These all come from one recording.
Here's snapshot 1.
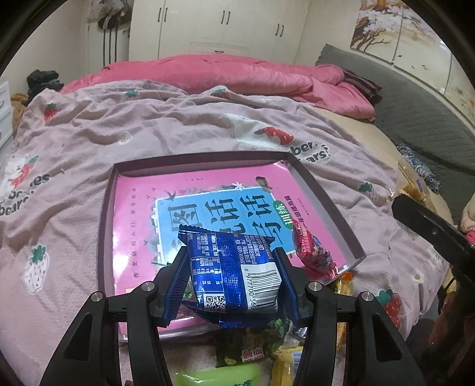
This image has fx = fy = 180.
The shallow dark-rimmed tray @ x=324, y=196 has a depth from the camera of 262 mm.
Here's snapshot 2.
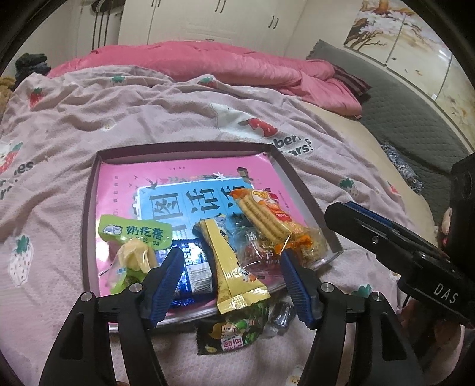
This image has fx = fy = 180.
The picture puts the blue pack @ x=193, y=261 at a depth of 162 mm.
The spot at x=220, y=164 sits 290 mm from the camera.
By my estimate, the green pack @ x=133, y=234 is 146 mm from the camera.
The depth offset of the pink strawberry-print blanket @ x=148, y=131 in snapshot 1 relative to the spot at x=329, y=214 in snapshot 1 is 65 mm.
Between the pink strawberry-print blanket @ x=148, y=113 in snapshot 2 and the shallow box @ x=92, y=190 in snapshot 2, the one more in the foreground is the shallow box.
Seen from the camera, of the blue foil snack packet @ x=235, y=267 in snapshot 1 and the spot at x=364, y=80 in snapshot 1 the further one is the spot at x=364, y=80 in snapshot 1.
